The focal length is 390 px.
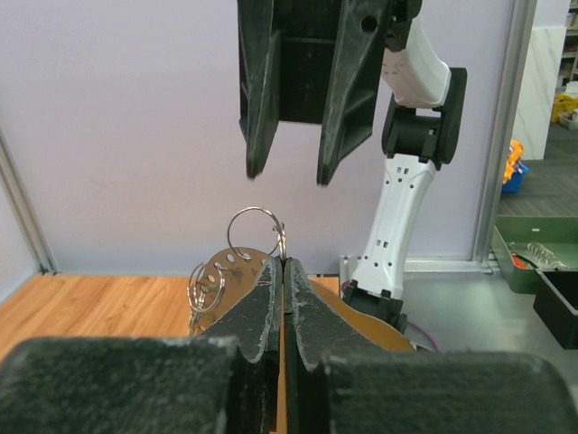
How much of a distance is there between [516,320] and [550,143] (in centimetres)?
421.9

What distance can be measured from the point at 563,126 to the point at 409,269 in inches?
192.92

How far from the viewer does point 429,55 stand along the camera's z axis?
1.428 feet

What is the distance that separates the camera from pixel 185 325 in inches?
28.17

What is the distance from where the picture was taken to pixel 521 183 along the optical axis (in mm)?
3167

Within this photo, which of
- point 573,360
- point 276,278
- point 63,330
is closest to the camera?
point 276,278

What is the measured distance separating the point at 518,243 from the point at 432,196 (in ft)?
0.828

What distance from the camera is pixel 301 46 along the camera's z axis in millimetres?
217

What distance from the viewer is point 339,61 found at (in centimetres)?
18.7

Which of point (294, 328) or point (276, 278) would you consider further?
point (276, 278)

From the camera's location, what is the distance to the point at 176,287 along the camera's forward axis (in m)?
0.823

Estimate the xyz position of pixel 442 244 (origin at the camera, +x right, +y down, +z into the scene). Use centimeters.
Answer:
(32.9, 5.9, 83.6)

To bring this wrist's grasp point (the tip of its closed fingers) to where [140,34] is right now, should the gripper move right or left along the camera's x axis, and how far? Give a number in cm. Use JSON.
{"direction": "left", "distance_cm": 26.9}

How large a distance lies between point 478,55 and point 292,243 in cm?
50.8

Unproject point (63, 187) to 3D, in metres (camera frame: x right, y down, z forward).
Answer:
(-0.505, -0.066, 0.866)

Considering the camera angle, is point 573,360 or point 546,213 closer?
point 573,360

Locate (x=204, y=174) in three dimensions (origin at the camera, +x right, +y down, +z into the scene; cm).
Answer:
(-17.8, -8.8, 82.2)

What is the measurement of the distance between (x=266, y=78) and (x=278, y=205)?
0.652 metres

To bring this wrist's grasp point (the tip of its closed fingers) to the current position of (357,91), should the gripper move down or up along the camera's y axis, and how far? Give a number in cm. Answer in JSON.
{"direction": "up", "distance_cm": 8.4}

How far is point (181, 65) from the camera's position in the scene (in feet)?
2.385

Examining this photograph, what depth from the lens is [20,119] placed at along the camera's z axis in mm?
802

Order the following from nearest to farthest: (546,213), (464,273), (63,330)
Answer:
(63,330), (464,273), (546,213)

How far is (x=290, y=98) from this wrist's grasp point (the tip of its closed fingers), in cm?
12.5

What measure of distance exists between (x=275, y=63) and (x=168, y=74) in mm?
606

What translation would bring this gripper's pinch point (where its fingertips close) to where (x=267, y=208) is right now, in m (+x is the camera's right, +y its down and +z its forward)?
(-0.044, -0.037, 0.696)

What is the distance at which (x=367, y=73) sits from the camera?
8.06 inches

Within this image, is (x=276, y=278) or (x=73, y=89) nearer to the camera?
(x=276, y=278)
